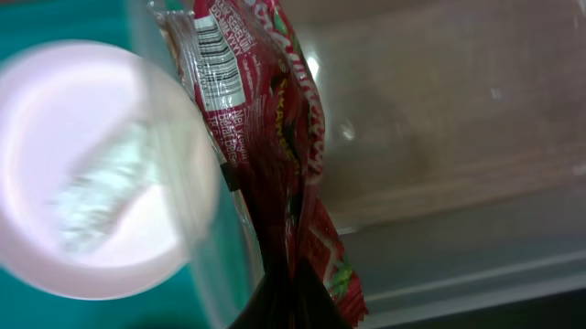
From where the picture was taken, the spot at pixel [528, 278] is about 0.24 meters away.
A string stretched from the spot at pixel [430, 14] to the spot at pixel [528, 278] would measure 0.23 meters.
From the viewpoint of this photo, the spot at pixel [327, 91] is 0.23 meters away.
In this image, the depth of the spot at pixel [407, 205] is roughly 0.23 meters.
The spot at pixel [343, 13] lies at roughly 0.22 meters from the camera.
